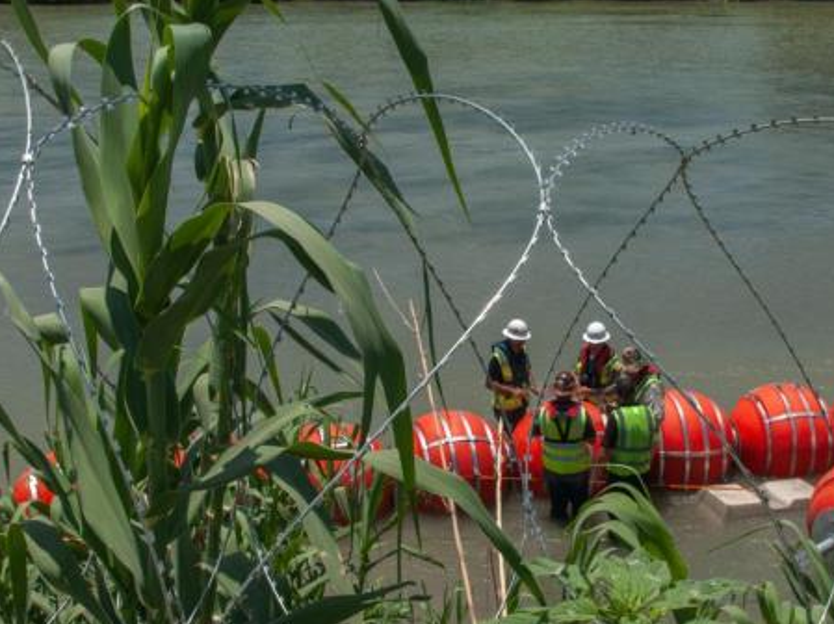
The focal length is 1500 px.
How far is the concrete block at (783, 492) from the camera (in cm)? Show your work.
Endpoints: (760, 490), (813, 486)
True size ~ 30.4 cm
Size in pixels = sqrt((813 - 760)**2 + (490 - 486)**2) = 53 px
Distance from the camera = focal length * true size / size in pixels = 1500 * 30.4 / 53 = 860.4 cm
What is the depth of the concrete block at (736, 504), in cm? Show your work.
Endpoints: (700, 505), (761, 497)
True size ~ 33.9 cm
Size in pixels = sqrt((761 - 700)**2 + (505 - 497)**2) = 62 px
Distance from the camera = focal length * true size / size in pixels = 1500 * 33.9 / 62 = 820.2 cm
